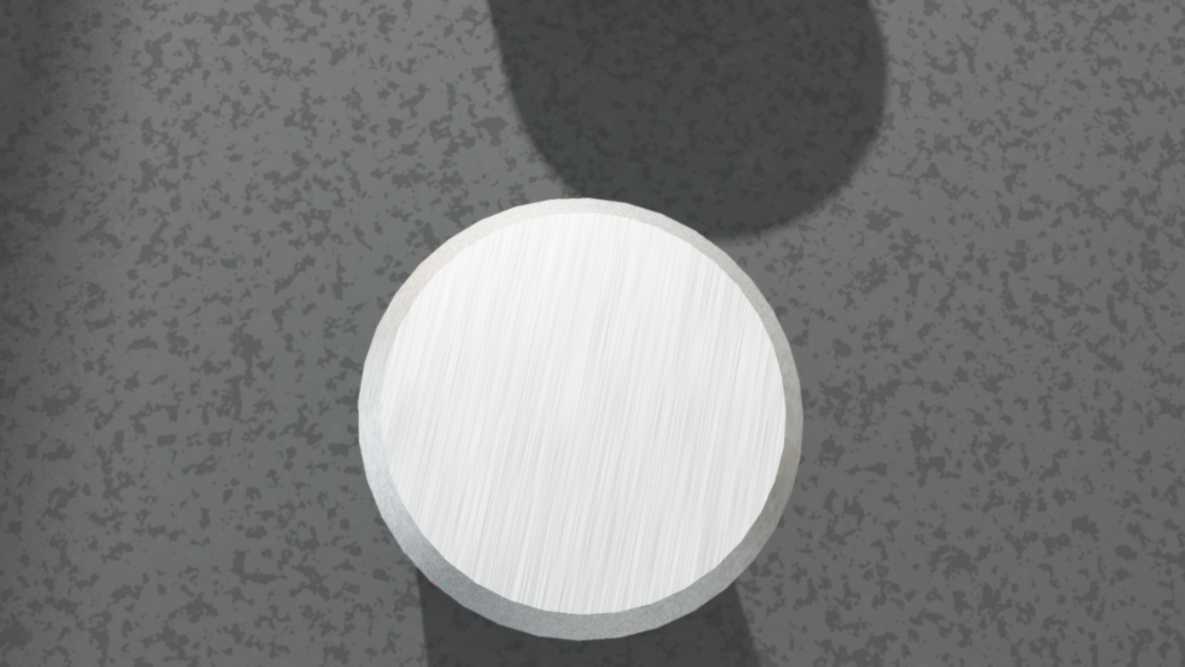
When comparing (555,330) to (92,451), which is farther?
(92,451)

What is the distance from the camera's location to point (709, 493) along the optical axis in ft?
0.596

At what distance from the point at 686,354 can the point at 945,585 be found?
144 millimetres

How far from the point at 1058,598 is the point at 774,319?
0.153m

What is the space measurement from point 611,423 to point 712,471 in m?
0.018

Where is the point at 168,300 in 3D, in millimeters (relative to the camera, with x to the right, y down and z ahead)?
(-110, -8, 292)

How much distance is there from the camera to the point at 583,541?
7.02 inches

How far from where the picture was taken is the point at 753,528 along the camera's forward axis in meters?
0.182

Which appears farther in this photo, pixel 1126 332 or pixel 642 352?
pixel 1126 332

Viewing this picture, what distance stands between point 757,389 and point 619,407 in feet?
0.076

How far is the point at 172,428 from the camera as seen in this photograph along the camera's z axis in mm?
285

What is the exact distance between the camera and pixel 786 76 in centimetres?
32.2

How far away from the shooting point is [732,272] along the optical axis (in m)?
0.192

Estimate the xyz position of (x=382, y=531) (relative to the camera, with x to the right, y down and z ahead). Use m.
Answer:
(-0.053, 0.050, 0.283)

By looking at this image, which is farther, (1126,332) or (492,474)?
(1126,332)

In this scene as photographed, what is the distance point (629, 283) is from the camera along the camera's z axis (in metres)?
0.189

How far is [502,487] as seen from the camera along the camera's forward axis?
0.588 feet
